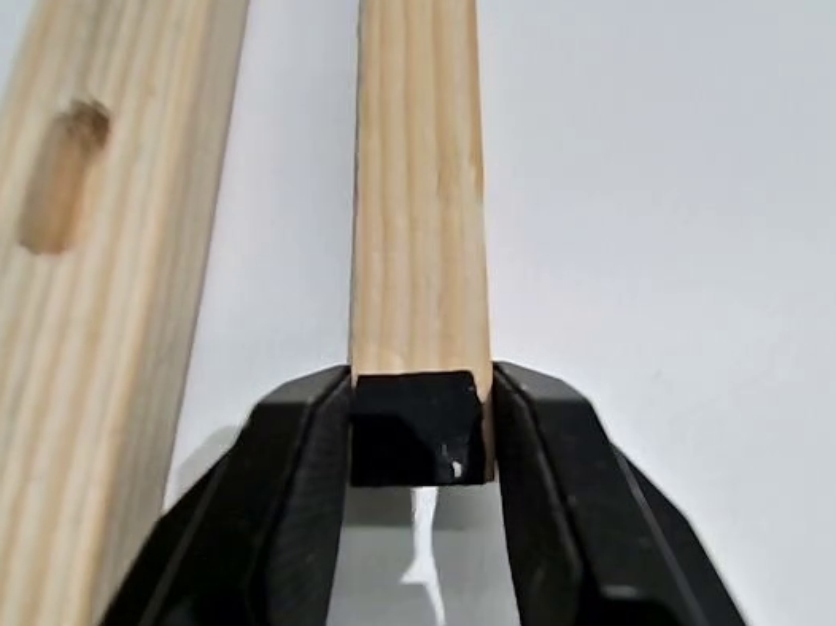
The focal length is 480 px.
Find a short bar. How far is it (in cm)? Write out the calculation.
Position in the image: (418, 175)
Opposite edges: (354, 211), (481, 210)
Size in pixels = sqrt((481 - 354)**2 + (211 - 210)**2) = 127 px
Real size ~ 2.8 cm
Depth = focal length * real size / size in pixels = 480 * 2.8 / 127 = 10.6 cm
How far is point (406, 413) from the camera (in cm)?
9.2
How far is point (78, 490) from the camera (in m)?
0.077
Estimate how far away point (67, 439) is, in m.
0.080
